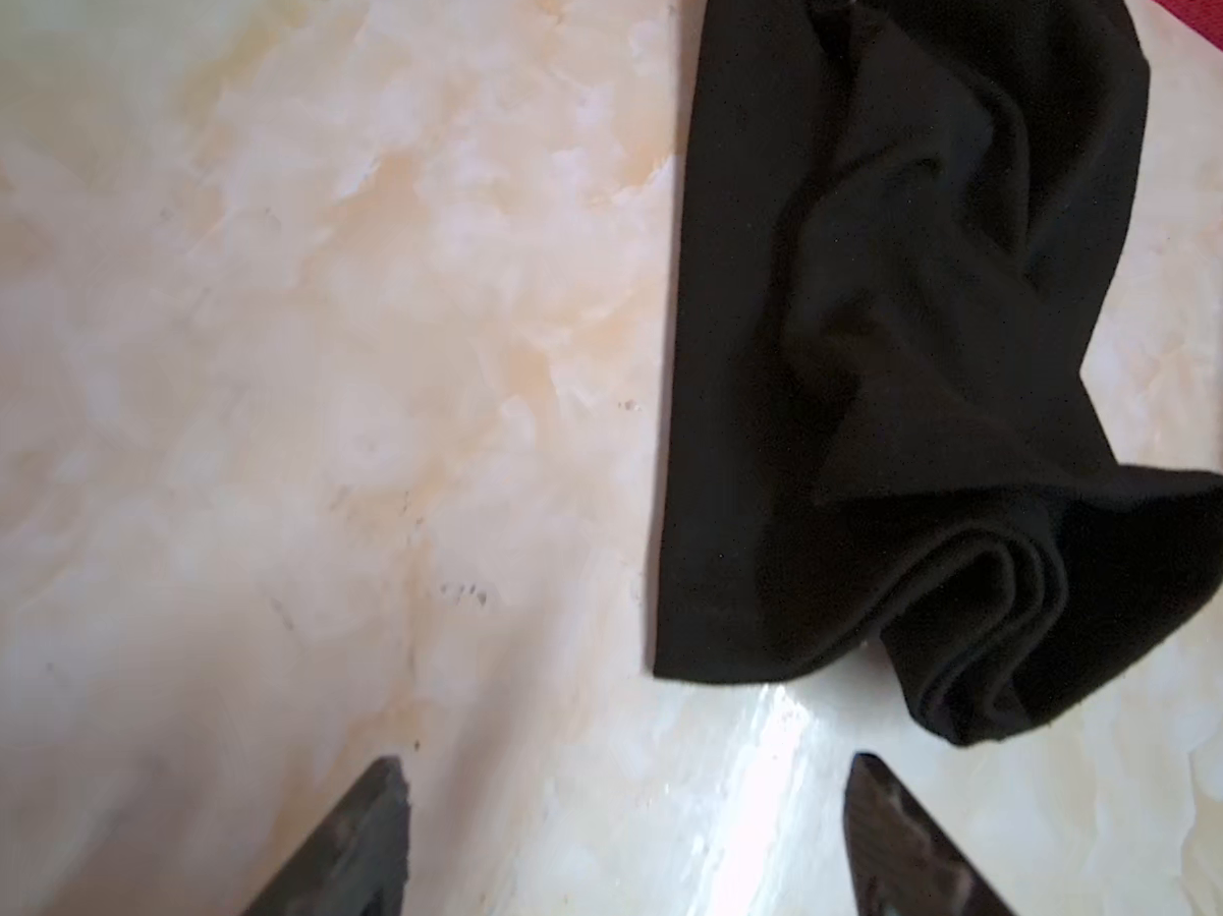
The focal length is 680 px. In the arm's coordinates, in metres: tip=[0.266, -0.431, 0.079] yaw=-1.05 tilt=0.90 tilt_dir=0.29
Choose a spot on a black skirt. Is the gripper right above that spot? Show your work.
Black skirt: at (912, 275)
Going straight down, the gripper lands at: (547, 756)
Offset right in the picture ≈ 0.099 m
Offset up in the picture ≈ 0.120 m
Picture right, in the arm's axes = (cos(yaw), sin(yaw)) = (cos(-1.05), sin(-1.05)) = (0.498, -0.867)
Picture up, in the arm's axes = (-sin(yaw), cos(yaw)) = (0.867, 0.498)
Move = offset right × picture right + offset up × picture up = 0.099 × (0.498, -0.867) + 0.120 × (0.867, 0.498) = (0.153, -0.026) m
New position = tip + move = (0.266, -0.431) + (0.153, -0.026) = (0.419, -0.457) m
Length of the move = √(0.153² + (-0.026)²) = 0.155 m
Lined up (within 0.02 m)? 0.155 ≥ 0.02, so no
